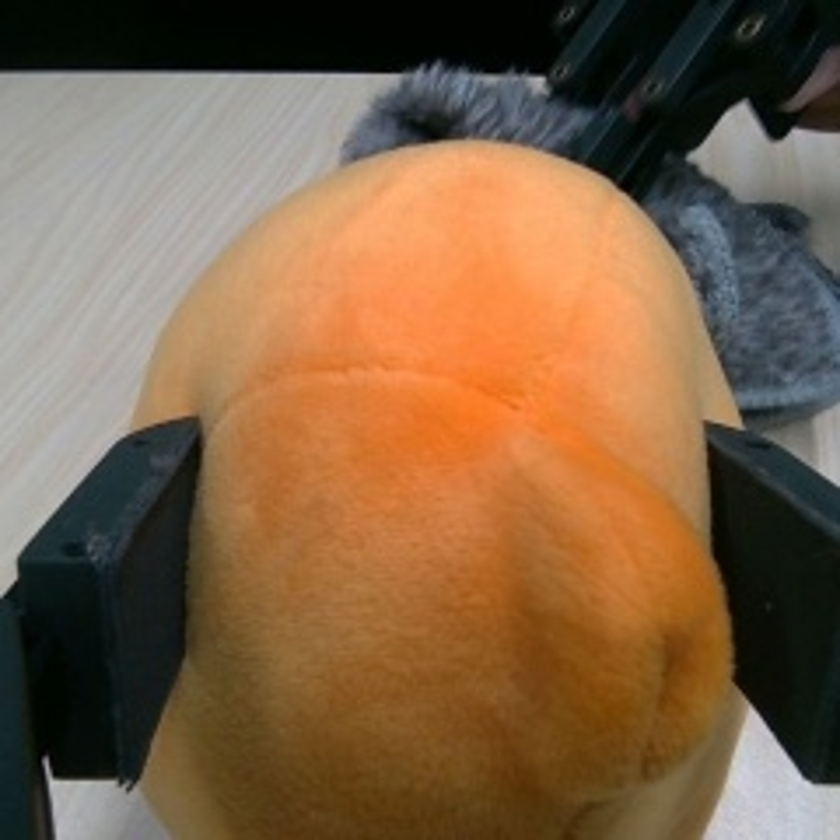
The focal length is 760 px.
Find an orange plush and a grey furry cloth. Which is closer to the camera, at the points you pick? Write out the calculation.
Orange plush: pixel (435, 358), depth ≈ 7.9 cm
Grey furry cloth: pixel (806, 341), depth ≈ 21.1 cm
Depths: 7.9 < 21.1
Closer to the camera: orange plush
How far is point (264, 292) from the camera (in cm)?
9.3
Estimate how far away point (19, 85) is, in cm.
49.5
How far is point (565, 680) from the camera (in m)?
0.07
